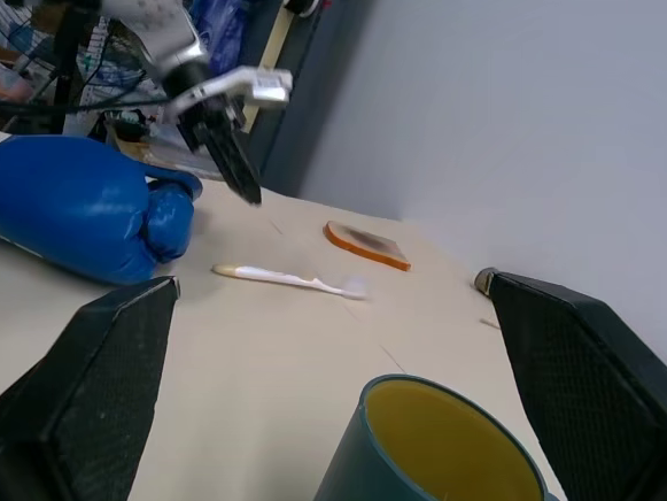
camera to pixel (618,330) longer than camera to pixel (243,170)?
no
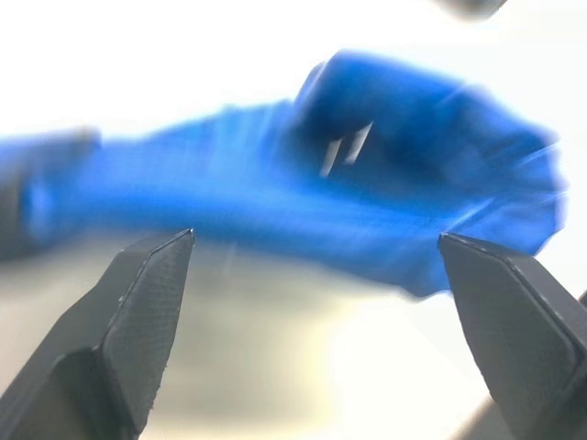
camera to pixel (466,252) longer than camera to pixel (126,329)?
yes
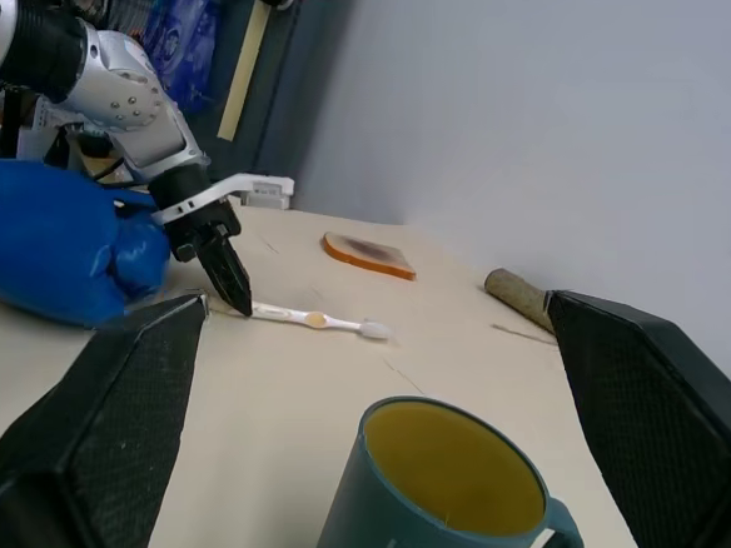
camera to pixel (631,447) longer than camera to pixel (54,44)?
no
